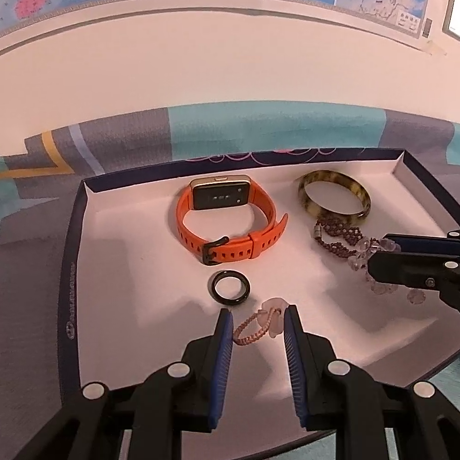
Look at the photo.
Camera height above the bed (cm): 14.3
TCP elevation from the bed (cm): 2.1
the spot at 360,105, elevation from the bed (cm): 3.7
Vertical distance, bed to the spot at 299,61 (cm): 8.1
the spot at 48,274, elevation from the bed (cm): 0.0
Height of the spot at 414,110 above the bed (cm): 4.1
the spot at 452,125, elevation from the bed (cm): 3.4
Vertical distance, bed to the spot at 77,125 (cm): 3.9
